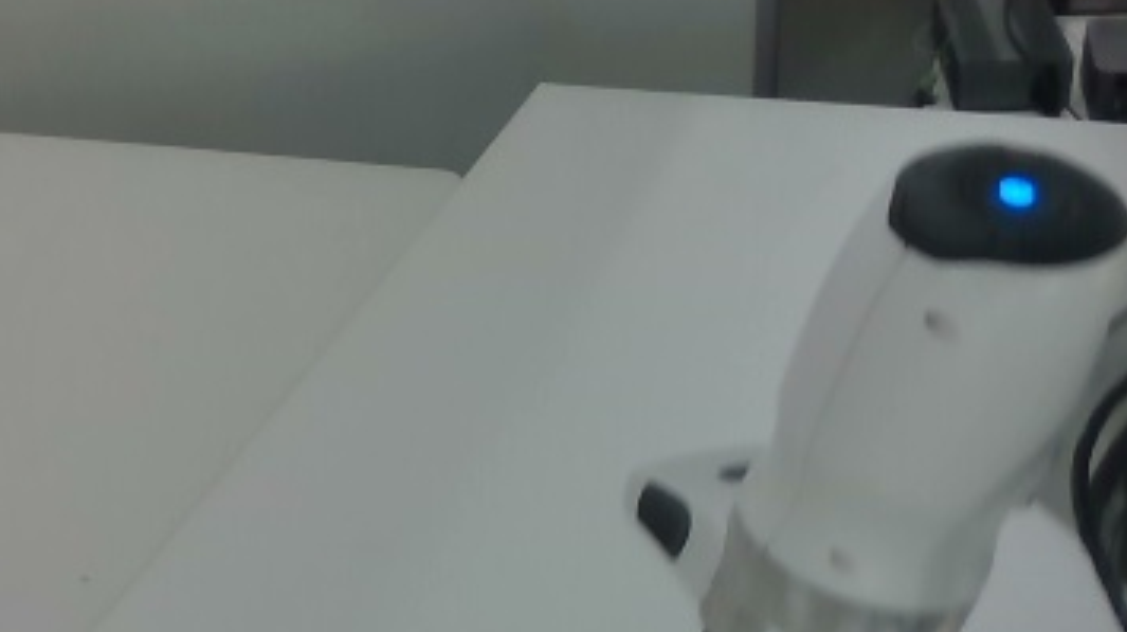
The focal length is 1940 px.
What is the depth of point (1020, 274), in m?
0.552
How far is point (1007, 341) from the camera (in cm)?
55.9
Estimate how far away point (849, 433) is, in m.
0.591
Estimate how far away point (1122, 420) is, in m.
0.607
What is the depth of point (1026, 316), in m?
0.555
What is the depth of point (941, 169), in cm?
57.8
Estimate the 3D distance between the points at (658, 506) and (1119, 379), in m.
0.164
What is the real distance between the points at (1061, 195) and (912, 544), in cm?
11.4
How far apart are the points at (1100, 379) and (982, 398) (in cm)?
6.8
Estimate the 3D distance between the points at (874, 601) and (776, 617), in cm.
3.3
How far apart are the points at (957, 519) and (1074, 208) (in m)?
0.099
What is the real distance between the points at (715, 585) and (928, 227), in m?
0.152
